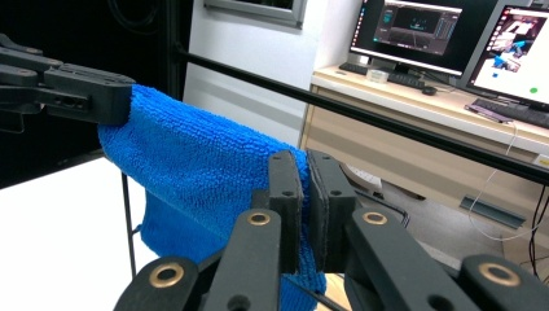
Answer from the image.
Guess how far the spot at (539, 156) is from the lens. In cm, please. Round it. 100cm
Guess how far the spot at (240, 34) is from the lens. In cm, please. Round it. 155cm
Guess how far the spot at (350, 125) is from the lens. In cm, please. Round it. 142cm
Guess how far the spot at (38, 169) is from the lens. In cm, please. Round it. 146cm
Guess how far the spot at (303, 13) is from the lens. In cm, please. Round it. 131cm
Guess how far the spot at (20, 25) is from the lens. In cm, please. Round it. 109cm
